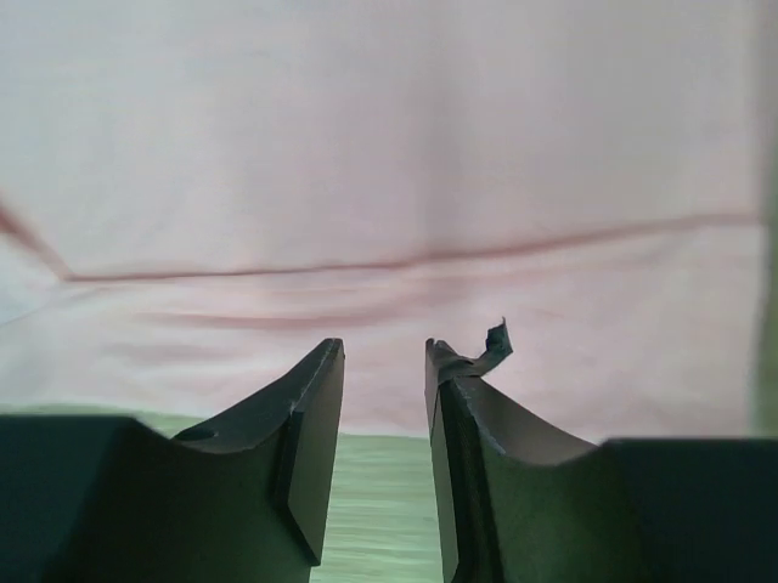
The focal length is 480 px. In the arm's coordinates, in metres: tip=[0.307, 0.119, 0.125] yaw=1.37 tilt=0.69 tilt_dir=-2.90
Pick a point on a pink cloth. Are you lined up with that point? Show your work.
Pink cloth: pixel (389, 158)
Going straight down, the gripper lands at: (457, 273)
Offset right in the image ≈ -0.037 m
Offset up in the image ≈ 0.059 m
Image right, in the arm's axes = (cos(yaw), sin(yaw)) = (cos(1.37), sin(1.37)) = (0.199, 0.980)
Image up, in the arm's axes = (-sin(yaw), cos(yaw)) = (-0.980, 0.199)
Move = offset right · image right + offset up · image up = -0.037 · (0.199, 0.980) + 0.059 · (-0.980, 0.199) = (-0.065, -0.025) m
Goal = tip + move = (0.307, 0.119) + (-0.065, -0.025) = (0.242, 0.094) m
Distance to move = √((-0.065)² + (-0.025)²) = 0.070 m
Lined up (within 0.02 m)? 0.070 ≥ 0.02, so no
